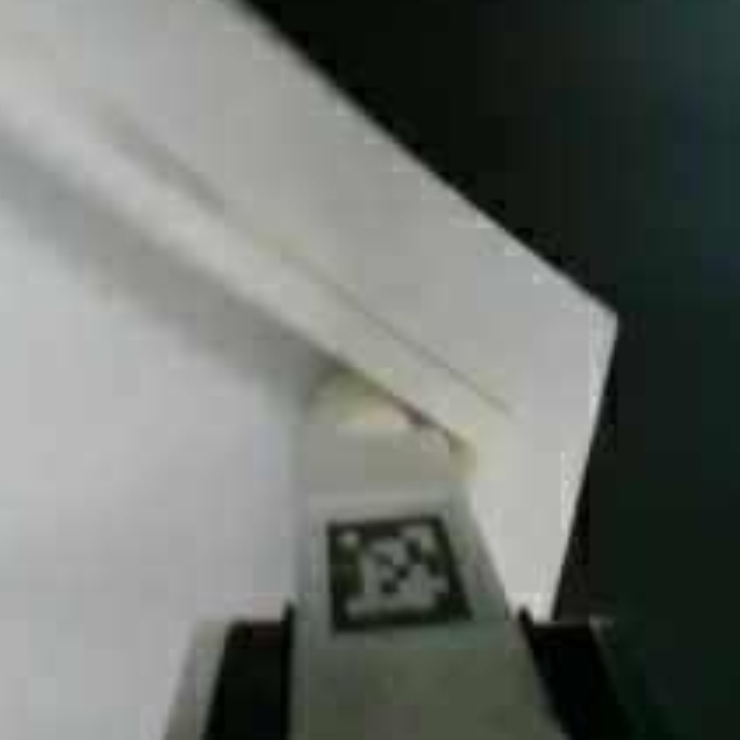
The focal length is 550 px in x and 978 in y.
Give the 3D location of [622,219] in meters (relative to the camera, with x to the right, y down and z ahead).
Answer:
(0.070, -0.024, 0.155)

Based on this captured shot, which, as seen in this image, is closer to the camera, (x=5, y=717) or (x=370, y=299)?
(x=370, y=299)

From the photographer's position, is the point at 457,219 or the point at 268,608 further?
the point at 268,608

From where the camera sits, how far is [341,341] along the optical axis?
116 millimetres

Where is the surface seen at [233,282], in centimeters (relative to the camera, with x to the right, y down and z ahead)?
(-2.7, -1.0, 11.0)

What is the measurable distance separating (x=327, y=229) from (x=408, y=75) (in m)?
0.043

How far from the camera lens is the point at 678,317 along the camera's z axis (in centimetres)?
16.1

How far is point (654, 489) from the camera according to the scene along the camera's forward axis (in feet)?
0.545

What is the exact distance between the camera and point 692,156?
0.157 metres

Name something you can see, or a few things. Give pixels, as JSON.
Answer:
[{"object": "leg", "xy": [398, 531]}]

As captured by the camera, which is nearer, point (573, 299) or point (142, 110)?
point (142, 110)

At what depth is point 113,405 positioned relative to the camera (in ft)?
0.440

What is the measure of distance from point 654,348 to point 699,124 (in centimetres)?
3.7

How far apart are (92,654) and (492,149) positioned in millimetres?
125

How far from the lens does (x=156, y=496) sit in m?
0.138

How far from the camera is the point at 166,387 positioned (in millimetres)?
136

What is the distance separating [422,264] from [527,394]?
30 millimetres

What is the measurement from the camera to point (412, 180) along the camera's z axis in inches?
4.47
